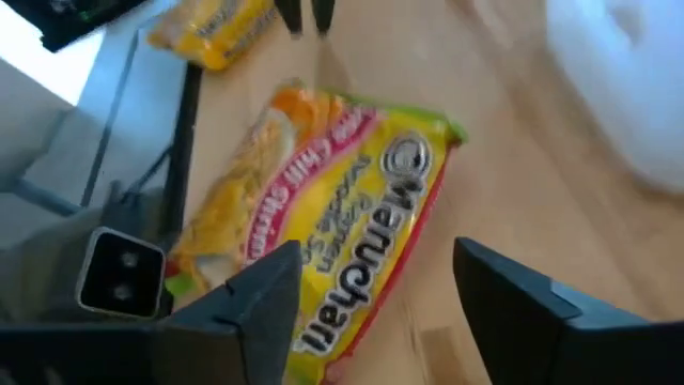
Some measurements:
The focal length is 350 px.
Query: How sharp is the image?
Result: Somewhat blurry
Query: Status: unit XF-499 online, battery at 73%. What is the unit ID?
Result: The unit ID is XF-499.
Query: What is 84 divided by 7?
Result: 84 divided by 7 is 12.
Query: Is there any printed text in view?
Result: Yes, there is printed text in view.
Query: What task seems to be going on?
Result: The gripper seems to be reaching down to pick up a packet.
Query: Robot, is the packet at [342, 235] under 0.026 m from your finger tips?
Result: No
